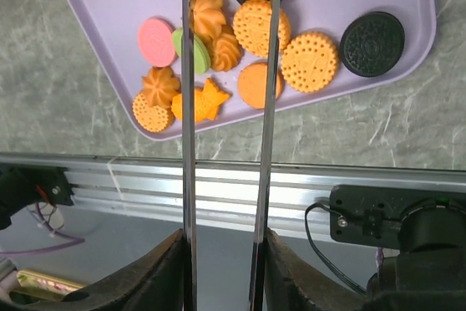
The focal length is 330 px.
[request] If a cloth is pulled across the picture starting from the left edge, which gets covered first: the pink cookie at pixel (155, 43) or the golden cookie at pixel (309, 63)?
[reply] the pink cookie
[request] Which way, rightward or leftward in the camera's view, must the golden cookie at pixel (309, 63) be slid to knock into the pink cookie at pixel (155, 43)?
[reply] leftward
[request] Suppose the picture is drawn on a screen starting at its top row. Which shows up first, the small orange cookie at pixel (155, 118) or the pink cookie at pixel (155, 43)?
[reply] the pink cookie
[request] With x increasing rightward, is the step dx from the small orange cookie at pixel (155, 118) to the image centre positive?
[reply] yes
[request] If the robot shifts sideways to the camera's right, does it go toward or away from the small orange cookie at pixel (155, 118)?
[reply] away from
